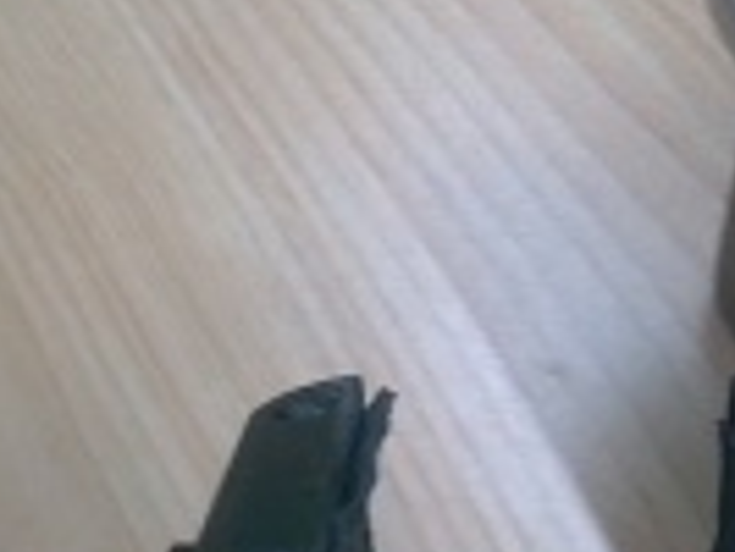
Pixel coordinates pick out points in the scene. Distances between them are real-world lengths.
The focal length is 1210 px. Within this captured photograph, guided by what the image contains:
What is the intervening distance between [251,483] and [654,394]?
11.7 cm

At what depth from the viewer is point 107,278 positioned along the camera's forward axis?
212 mm

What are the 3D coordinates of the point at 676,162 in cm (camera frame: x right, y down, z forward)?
(5.5, -2.0, 21.2)

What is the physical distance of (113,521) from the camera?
19.0 centimetres

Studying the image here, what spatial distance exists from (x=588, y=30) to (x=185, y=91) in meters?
0.076

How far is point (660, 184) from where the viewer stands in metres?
0.210

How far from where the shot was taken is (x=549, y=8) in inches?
9.12

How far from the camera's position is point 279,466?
9.0 cm

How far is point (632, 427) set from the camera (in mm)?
188

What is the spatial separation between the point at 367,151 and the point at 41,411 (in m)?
0.072

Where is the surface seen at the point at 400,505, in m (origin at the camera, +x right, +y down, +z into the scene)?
(0.005, 0.036, 0.186)

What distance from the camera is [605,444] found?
18.8cm

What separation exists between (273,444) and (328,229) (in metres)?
0.120

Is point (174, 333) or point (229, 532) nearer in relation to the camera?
point (229, 532)

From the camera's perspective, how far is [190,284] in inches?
8.25

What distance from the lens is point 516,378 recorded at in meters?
0.195

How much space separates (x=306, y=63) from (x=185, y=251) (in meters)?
0.044

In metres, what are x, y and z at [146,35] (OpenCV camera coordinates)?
(-0.041, -0.045, 0.237)

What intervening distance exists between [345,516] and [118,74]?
165 millimetres
